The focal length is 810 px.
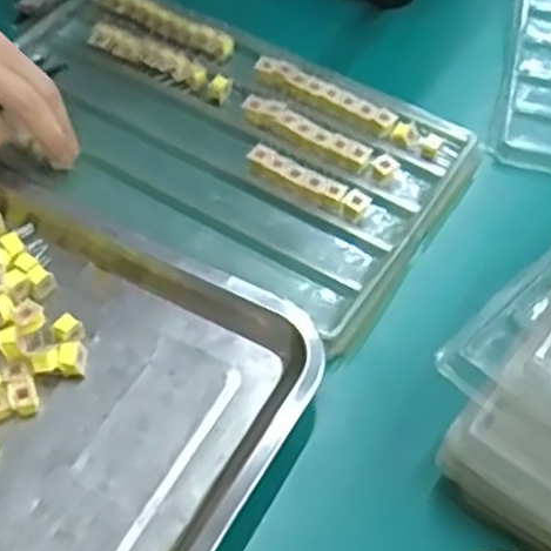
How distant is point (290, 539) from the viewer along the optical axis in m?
0.400

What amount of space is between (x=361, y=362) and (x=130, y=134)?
232 millimetres

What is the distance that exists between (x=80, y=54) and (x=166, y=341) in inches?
10.47

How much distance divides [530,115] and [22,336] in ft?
1.238

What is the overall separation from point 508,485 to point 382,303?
13.6 centimetres

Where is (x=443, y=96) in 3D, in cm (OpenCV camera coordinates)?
(12.5, -13.2, 61.7)

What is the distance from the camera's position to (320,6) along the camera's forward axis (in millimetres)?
649

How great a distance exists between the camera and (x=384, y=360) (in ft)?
1.508

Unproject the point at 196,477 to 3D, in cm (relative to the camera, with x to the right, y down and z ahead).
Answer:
(-4.0, 10.2, 40.2)

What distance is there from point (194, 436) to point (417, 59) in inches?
14.11

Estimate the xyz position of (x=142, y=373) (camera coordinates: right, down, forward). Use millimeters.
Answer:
(-74, 54, 443)

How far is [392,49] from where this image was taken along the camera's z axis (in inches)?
24.90

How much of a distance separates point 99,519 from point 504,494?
0.643 feet

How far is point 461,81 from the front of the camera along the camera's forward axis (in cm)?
62.5

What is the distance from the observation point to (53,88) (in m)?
0.480

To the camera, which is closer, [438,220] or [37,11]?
[438,220]

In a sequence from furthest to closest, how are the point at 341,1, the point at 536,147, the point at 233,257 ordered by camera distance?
1. the point at 341,1
2. the point at 536,147
3. the point at 233,257

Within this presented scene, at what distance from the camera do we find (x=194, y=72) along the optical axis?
1.887 feet

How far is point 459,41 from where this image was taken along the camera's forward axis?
25.11 inches

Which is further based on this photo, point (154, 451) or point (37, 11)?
point (37, 11)

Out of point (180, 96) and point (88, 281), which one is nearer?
point (88, 281)

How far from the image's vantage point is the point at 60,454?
411 millimetres

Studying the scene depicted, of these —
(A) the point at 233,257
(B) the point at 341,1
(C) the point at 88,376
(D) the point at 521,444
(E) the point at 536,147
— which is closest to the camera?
(D) the point at 521,444
